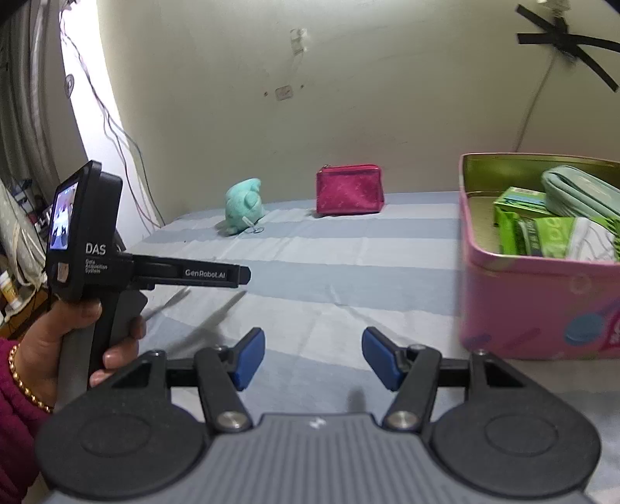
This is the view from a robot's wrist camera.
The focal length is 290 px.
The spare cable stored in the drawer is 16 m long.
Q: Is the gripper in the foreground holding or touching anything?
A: No, the gripper is open and there is nothing between its blue tips.
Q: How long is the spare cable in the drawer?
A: The spare cable is 16 m long.
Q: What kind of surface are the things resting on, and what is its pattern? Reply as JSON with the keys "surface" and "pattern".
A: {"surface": "cloth-covered flat surface", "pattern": "wide grey and white stripes"}
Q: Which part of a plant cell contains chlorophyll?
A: The chloroplasts
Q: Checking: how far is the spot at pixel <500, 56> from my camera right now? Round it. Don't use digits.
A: Eleven inches
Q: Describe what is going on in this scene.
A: A person's hand at the left holds a black handheld device with a small screen. A teal toy-like object and a dark pink pouch sit near a plain wall, and an open pink container with packets and a folded cloth inside is on the right. A black and grey gripper with blue tips is in the foreground.
